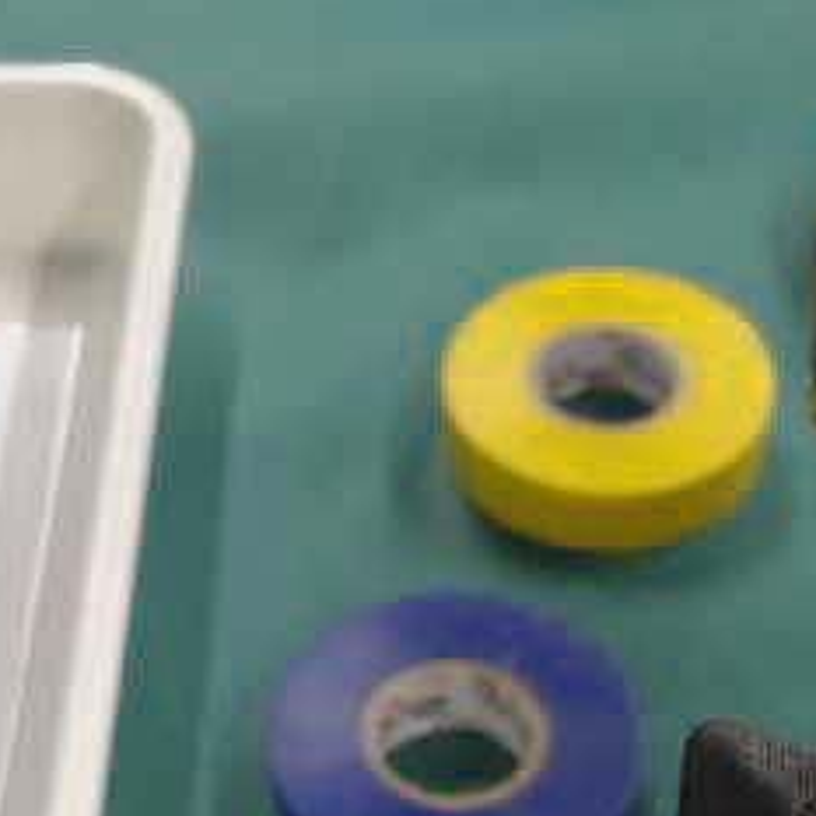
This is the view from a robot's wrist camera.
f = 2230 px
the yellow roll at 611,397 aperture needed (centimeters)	7.2
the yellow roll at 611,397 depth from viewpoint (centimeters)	52.5
